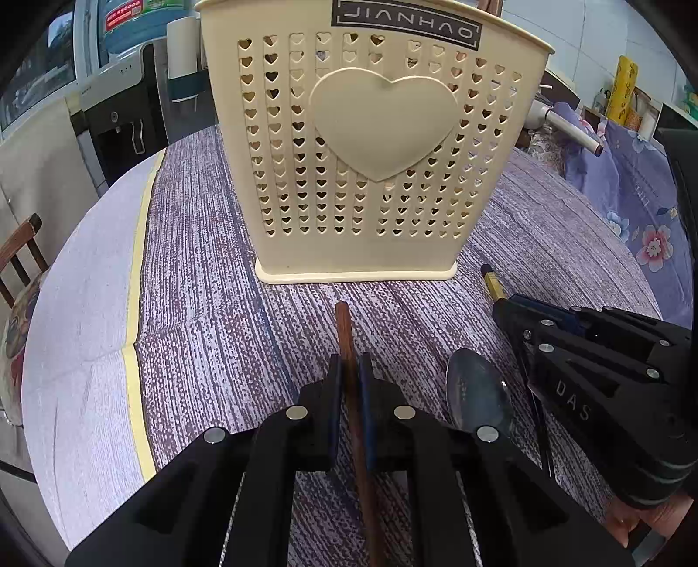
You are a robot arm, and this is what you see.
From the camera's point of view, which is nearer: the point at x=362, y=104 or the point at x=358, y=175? point at x=362, y=104
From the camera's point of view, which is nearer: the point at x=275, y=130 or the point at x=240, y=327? point at x=275, y=130
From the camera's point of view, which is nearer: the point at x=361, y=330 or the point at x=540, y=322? point at x=540, y=322
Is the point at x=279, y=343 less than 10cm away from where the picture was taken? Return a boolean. false
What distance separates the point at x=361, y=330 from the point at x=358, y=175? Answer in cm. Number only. 7.9
